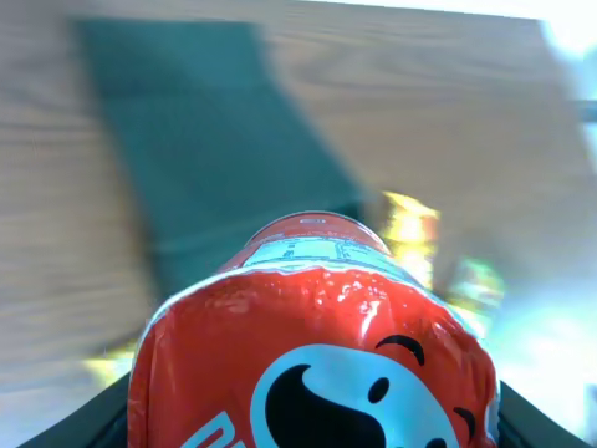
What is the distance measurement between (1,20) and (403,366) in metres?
0.441

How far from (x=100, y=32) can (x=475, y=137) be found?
22.11 inches

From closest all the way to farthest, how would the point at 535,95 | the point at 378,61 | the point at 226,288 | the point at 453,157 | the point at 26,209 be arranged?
the point at 226,288 → the point at 26,209 → the point at 378,61 → the point at 453,157 → the point at 535,95

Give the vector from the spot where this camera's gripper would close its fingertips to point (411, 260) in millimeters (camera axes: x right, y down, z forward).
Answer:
(148, 15, 436)

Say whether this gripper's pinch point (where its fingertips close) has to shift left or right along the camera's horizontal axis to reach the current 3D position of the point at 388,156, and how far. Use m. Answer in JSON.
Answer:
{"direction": "right", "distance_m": 0.123}

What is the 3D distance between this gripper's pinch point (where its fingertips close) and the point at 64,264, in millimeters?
307

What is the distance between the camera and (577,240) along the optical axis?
76.8cm

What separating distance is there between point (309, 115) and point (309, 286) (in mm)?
458

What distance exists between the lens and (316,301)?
60 millimetres

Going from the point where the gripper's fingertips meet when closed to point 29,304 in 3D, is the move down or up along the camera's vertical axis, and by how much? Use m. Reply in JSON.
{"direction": "down", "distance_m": 0.028}

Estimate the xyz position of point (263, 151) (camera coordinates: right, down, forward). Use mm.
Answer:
(-39, -81, 450)

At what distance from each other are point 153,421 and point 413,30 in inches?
27.76

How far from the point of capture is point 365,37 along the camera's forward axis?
57.9cm

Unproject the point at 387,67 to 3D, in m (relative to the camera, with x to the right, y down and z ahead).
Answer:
(0.131, -0.230, 0.591)

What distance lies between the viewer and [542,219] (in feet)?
2.359

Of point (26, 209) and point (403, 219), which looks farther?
point (403, 219)

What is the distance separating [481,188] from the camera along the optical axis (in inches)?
25.46

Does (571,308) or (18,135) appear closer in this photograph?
(18,135)

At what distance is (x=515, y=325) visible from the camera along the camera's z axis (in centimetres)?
61.4

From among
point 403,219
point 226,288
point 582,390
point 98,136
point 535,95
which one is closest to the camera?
point 226,288

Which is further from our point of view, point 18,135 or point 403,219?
point 403,219

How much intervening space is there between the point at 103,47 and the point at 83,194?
146 millimetres

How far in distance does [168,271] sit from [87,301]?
0.069m

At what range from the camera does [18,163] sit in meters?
0.332

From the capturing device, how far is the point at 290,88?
491 mm

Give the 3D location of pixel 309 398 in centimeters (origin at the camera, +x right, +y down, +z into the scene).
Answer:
(0.2, 2.6, 6.0)

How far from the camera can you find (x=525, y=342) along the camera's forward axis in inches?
24.30
